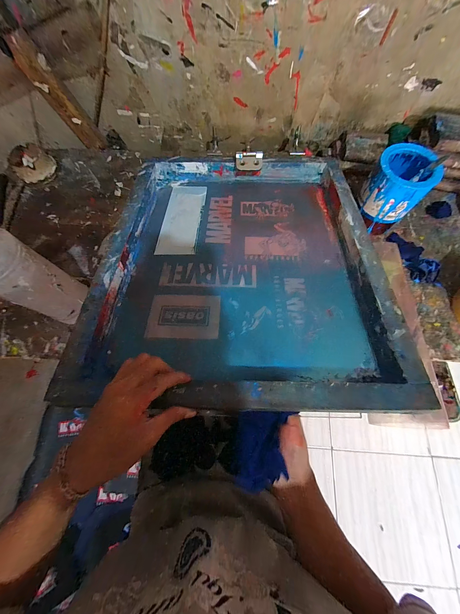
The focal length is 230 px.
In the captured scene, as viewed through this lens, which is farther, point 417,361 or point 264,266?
point 264,266

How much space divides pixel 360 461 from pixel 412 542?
0.987ft

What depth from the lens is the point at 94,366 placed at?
32.1 cm

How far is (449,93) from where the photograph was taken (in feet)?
1.679

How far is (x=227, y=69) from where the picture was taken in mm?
500

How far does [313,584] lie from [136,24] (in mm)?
914

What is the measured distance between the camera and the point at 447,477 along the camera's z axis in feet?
3.000

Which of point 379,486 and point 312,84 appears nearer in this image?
point 312,84

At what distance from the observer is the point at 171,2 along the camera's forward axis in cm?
42.2

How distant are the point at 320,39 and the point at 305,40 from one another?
28 mm

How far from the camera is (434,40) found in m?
0.443

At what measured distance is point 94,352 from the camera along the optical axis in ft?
1.050

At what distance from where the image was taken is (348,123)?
0.590m

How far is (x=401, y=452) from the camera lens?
952 mm

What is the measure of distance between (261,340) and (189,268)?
0.613 feet

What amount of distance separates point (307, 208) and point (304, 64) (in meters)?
0.291

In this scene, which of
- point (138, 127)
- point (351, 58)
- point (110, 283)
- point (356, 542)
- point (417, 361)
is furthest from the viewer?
point (356, 542)

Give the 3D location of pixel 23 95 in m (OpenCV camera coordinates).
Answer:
(-0.517, -0.529, 0.585)

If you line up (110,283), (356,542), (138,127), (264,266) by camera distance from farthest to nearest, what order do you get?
(356,542) > (138,127) > (264,266) > (110,283)

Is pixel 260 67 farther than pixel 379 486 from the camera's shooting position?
No

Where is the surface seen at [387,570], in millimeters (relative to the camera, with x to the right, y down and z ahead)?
(564, 944, 835)

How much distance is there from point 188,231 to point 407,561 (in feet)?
4.420

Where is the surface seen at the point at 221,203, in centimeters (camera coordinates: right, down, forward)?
(-1.9, -23.4, 52.7)
